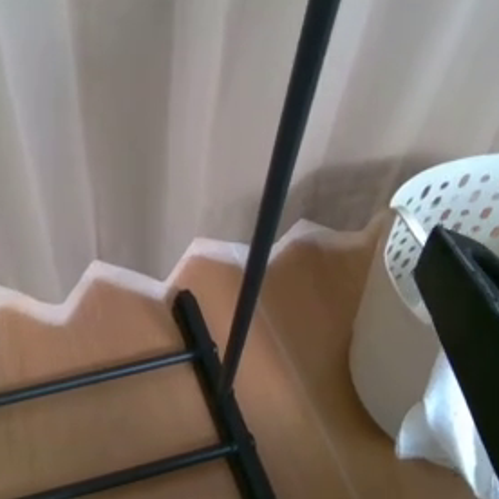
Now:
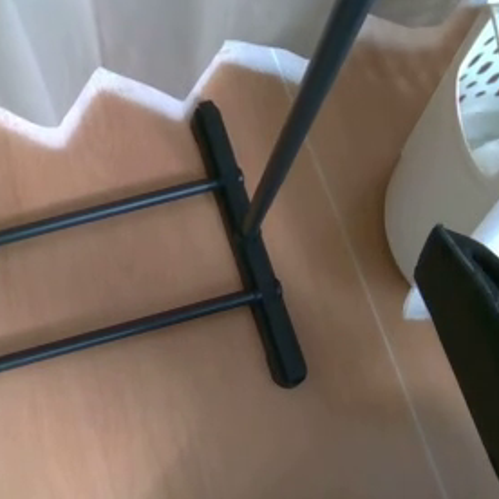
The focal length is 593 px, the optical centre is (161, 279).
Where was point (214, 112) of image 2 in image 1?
[190, 297]
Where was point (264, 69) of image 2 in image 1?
[227, 260]
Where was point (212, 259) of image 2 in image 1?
[192, 419]
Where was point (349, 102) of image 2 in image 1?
[302, 291]
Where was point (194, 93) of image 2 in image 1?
[172, 278]
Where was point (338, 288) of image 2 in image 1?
[305, 443]
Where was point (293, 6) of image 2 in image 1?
[250, 218]
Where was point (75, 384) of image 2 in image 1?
out of view
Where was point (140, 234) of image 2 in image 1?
[128, 397]
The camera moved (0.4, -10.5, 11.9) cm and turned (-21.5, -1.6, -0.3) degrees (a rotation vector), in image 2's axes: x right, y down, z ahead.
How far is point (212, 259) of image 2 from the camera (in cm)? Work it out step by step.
Match in image 1: (192, 419)
Lens distortion: small
Corrected for the turn = (192, 419) rotated by (21.5, 1.6, 0.3) degrees = (208, 194)
Disparity in y = 194 − 259 = -65 px
Pixels from centre = 194 − 279 = -85 px
Depth = (focal length × move down − pixels from centre × move ahead) / disparity = (593 × (-10.5) − (-85) × 11.9) / (-65) = (-6226.5 − (-1011.5)) / (-65) = -5215 / (-65) = 80.2 cm
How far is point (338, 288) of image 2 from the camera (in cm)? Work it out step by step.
Match in image 1: (305, 443)
Lens distortion: small
Corrected for the turn = (305, 443) rotated by (21.5, 1.6, 0.3) degrees = (318, 217)
Disparity in y = 217 − 288 = -71 px
Pixels from centre = 217 − 279 = -62 px
Depth = (focal length × move down − pixels from centre × move ahead) / disparity = (593 × (-10.5) − (-62) × 11.9) / (-71) = (-6226.5 − (-737.8)) / (-71) = -5488.7 / (-71) = 77.3 cm
